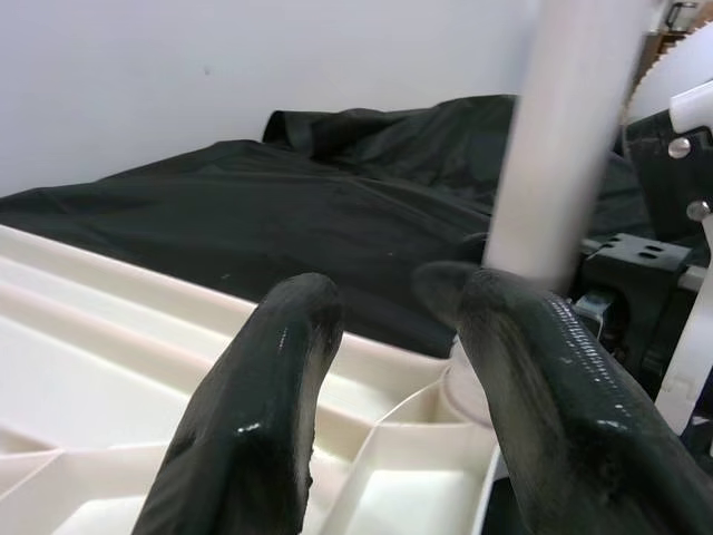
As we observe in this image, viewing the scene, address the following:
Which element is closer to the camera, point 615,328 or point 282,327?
point 282,327

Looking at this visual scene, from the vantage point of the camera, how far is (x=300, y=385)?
6.5cm

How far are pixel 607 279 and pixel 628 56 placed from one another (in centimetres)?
7.1

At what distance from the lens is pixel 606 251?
15.8 centimetres

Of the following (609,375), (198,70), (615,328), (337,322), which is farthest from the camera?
(198,70)

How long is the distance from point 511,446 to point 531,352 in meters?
0.016

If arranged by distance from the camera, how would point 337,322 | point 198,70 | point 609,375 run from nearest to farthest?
point 609,375
point 337,322
point 198,70

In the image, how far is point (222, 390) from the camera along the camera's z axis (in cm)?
6.2

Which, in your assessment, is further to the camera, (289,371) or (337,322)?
(337,322)

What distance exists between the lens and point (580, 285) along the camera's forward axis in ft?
0.538

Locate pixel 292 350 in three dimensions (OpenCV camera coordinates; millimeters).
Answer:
(-9, 12, 66)

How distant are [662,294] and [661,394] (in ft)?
0.102

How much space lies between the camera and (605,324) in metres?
0.155

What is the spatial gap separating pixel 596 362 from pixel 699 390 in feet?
0.326

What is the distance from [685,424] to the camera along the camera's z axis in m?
0.135

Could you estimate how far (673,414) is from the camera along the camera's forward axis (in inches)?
5.37

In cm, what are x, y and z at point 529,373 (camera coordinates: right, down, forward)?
(2.5, 1.6, 6.5)

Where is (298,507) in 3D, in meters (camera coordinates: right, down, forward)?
(-0.009, 0.036, 0.067)

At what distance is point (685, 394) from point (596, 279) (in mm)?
43

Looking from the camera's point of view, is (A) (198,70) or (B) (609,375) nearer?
(B) (609,375)

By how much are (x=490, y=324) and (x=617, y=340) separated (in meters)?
0.109

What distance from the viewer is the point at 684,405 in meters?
0.134

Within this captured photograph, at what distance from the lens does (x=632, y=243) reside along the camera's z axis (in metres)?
0.162
